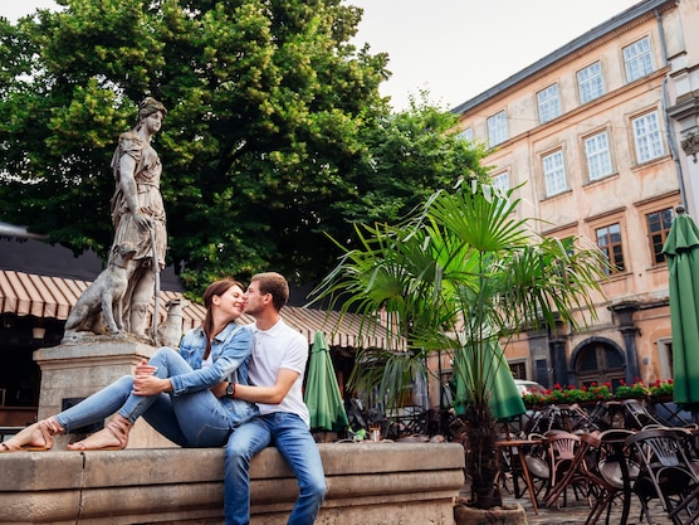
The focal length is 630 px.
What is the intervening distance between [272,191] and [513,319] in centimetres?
829

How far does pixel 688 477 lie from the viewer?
5049 millimetres

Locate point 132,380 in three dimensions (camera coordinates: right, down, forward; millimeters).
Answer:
(-1061, 578, 3089)

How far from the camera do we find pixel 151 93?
12774 mm

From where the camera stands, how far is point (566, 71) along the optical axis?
2558cm

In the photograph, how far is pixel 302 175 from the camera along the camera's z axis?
12.8 meters

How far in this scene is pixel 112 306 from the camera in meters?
7.03

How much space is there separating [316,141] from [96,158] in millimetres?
4286

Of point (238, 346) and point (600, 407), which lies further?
point (600, 407)

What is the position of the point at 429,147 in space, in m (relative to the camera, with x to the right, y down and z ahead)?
(1.82, -2.61, 14.49)

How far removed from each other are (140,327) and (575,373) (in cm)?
1938

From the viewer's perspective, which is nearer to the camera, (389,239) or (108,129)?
(389,239)

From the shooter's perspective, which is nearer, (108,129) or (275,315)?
(275,315)

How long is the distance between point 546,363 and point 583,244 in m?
4.81

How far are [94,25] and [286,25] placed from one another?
4.60m

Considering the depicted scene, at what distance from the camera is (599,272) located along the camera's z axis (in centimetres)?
514

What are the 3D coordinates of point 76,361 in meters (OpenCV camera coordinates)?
(-2.97, 1.08, 6.85)

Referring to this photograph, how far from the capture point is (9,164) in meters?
12.5

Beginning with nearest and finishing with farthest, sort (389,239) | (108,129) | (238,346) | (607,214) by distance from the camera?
(238,346), (389,239), (108,129), (607,214)

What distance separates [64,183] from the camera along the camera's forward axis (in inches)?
486

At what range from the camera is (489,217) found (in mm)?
4926

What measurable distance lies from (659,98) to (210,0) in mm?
16169

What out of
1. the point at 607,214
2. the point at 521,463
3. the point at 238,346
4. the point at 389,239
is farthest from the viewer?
the point at 607,214
